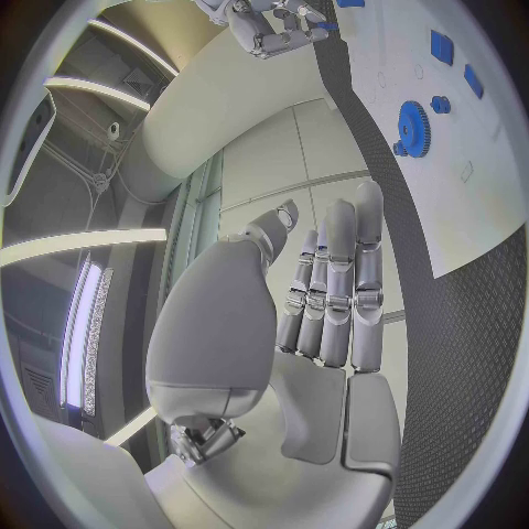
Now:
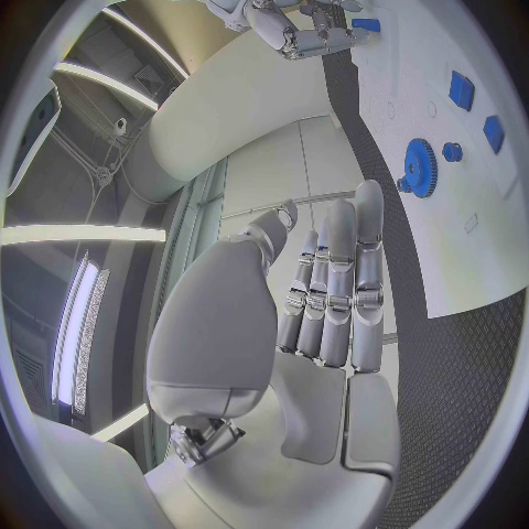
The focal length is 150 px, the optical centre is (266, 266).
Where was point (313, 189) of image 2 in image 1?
[311, 172]
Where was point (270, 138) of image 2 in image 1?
[265, 126]
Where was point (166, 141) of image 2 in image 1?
[161, 140]
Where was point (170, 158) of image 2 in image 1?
[165, 156]
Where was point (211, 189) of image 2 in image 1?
[208, 183]
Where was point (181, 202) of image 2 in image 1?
[179, 199]
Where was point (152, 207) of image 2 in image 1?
[151, 208]
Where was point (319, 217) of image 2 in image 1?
[318, 200]
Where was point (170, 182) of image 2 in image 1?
[167, 181]
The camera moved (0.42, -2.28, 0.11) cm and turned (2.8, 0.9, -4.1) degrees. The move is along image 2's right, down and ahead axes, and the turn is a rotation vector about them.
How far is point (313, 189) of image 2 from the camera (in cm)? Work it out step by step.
Match in image 1: (311, 172)
Lens distortion: too large to triangulate
Depth by eye ≈ 119.5 cm
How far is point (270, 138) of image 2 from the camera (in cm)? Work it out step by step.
Match in image 1: (265, 126)
Lens distortion: too large to triangulate
Depth by eye ≈ 148.6 cm
